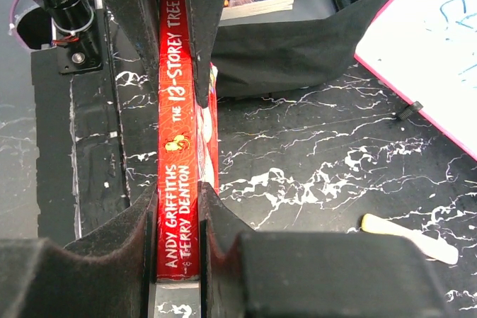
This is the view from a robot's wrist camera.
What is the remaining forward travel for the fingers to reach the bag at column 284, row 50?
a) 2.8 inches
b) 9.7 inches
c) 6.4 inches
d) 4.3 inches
b) 9.7 inches
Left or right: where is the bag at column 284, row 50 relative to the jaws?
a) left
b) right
b) right
